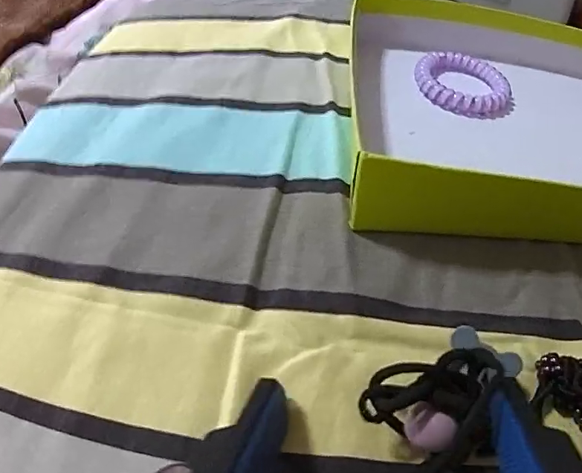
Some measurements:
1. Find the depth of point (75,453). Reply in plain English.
Roughly 11.6cm.
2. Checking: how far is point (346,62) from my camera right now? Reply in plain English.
Estimated at 24.1cm.
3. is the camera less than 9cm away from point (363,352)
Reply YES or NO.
NO
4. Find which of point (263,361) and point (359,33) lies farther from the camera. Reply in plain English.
Point (359,33), it's more distant.
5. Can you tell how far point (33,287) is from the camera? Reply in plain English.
Roughly 15.3cm from the viewpoint.
